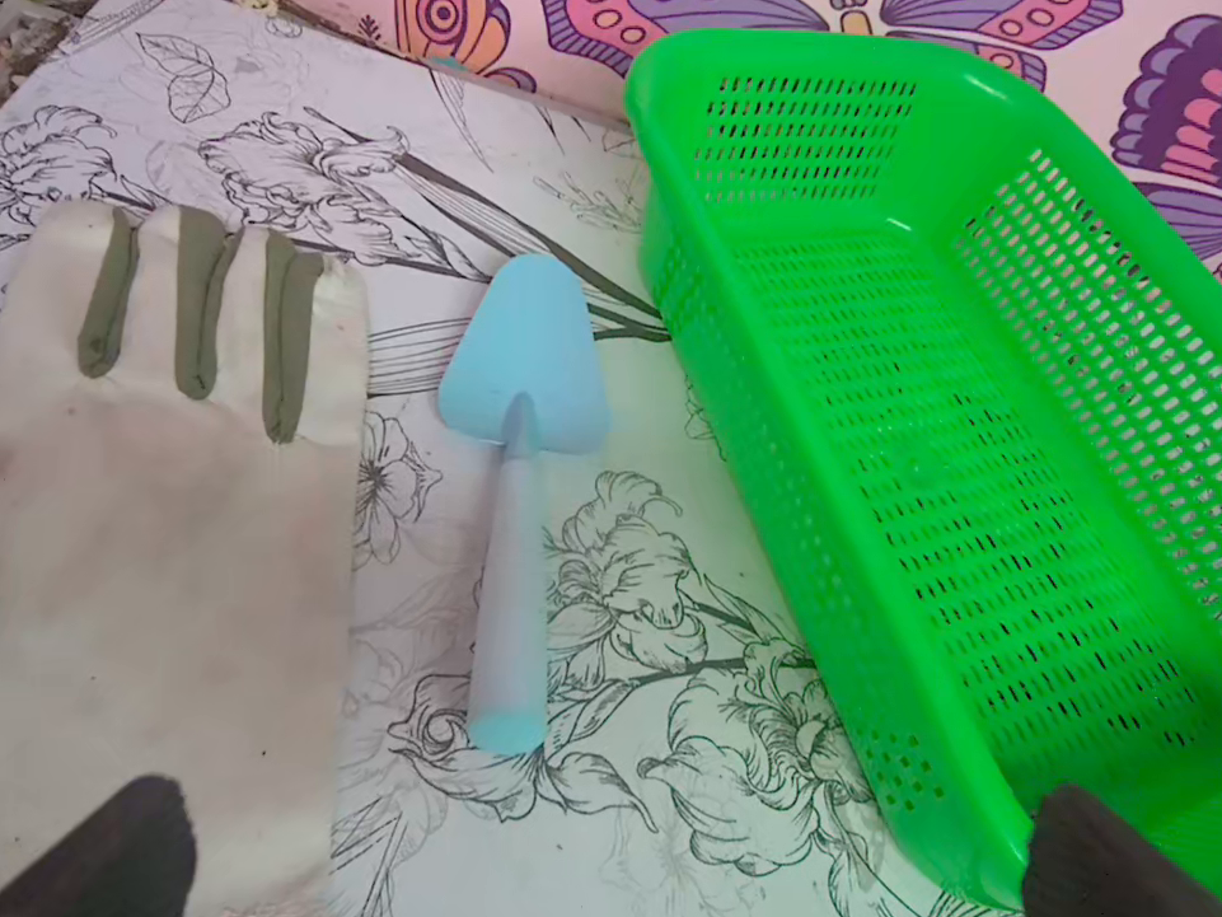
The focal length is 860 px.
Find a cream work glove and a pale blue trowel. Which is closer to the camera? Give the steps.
Cream work glove: pixel (121, 612), depth ≈ 27.2 cm
Pale blue trowel: pixel (519, 389), depth ≈ 36.5 cm
Depths: 27.2 < 36.5
Closer: cream work glove
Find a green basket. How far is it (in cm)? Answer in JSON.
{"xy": [1113, 580], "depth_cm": 40.7}
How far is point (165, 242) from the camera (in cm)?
35.1
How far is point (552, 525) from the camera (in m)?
0.342
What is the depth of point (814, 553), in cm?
30.9
